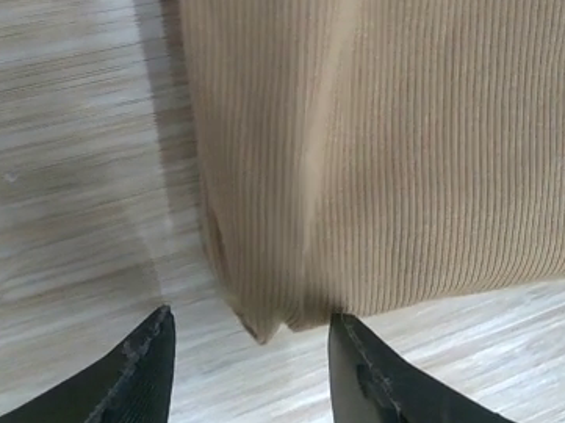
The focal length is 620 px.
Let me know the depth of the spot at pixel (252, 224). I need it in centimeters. 13.6 cm
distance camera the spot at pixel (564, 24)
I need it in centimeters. 14.9 cm
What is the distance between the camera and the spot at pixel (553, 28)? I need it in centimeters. 14.8 cm
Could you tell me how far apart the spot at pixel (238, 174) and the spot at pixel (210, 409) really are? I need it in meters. 0.074 m
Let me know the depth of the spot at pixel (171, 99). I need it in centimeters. 13.7 cm
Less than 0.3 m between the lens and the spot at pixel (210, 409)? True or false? true
